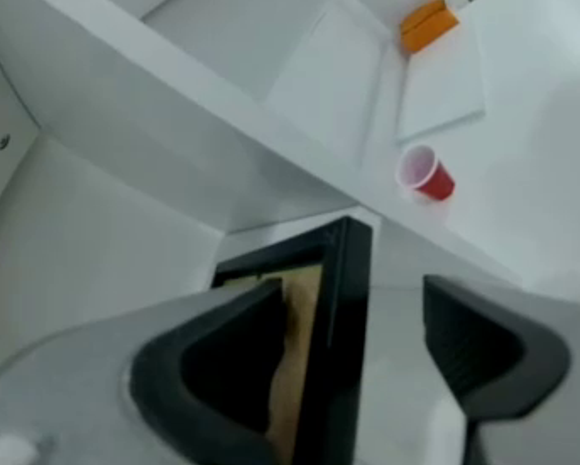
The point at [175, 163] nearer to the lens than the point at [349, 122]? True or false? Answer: true
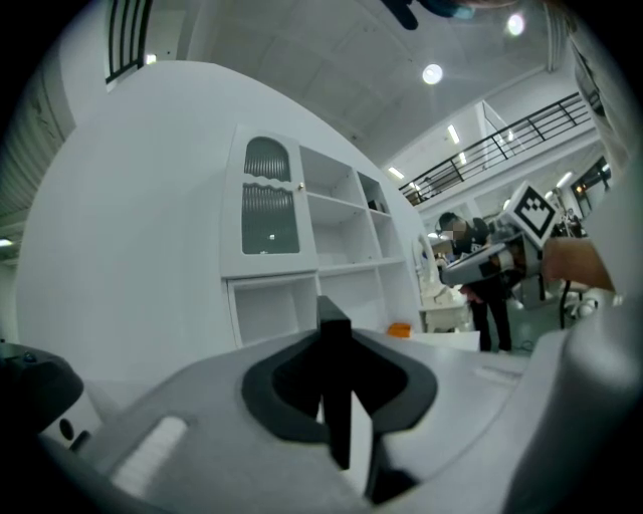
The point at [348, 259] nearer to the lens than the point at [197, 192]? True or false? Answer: false
